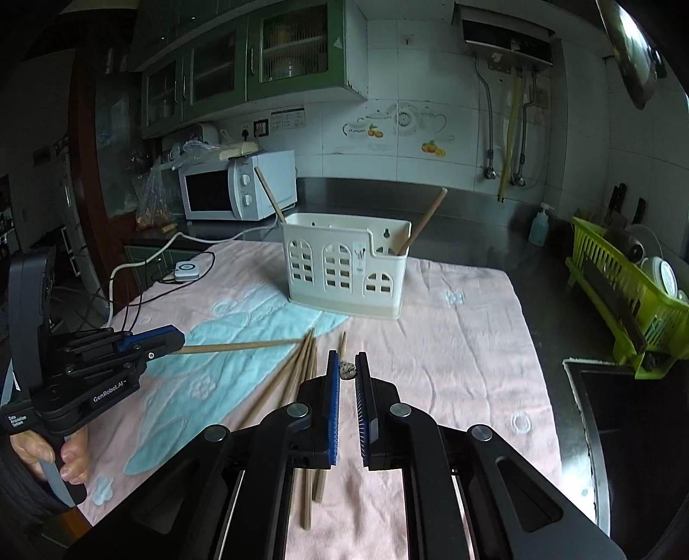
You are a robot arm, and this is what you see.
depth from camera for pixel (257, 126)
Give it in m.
1.054
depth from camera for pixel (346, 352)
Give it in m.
0.356
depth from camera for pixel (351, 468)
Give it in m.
0.217
